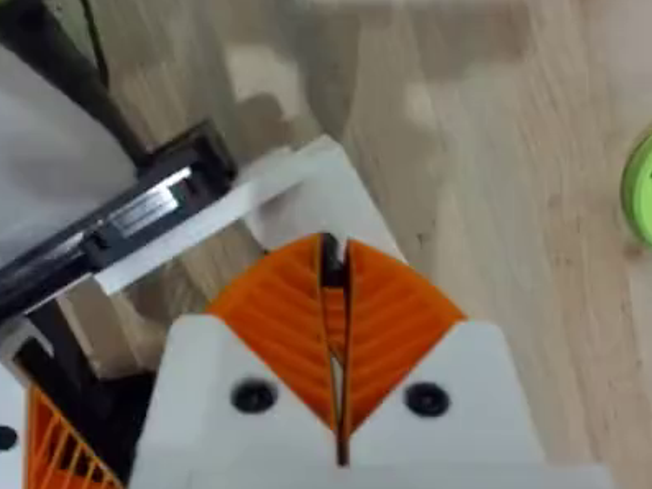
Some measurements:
From this vantage point, how far off is the surface at (x=247, y=281)? In mm, please.
175 mm
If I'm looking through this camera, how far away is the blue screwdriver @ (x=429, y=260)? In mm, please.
I don't see any blue screwdriver in this image.
